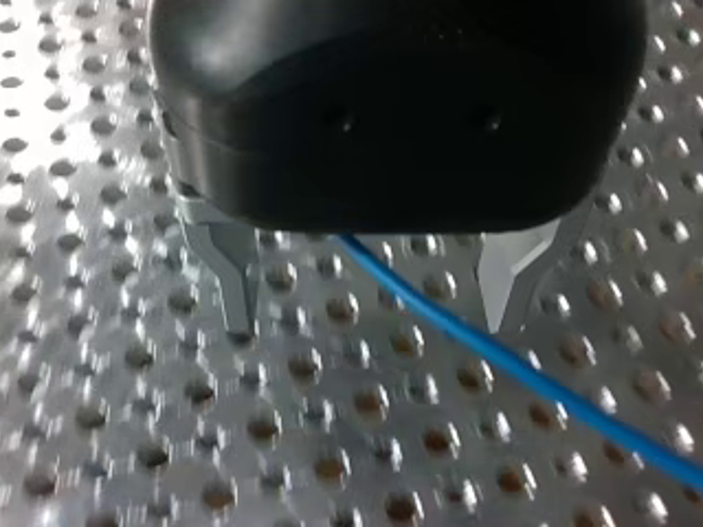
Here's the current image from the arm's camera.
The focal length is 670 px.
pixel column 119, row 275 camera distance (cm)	19.2
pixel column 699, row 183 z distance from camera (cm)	20.8
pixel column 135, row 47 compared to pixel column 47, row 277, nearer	pixel column 47, row 277
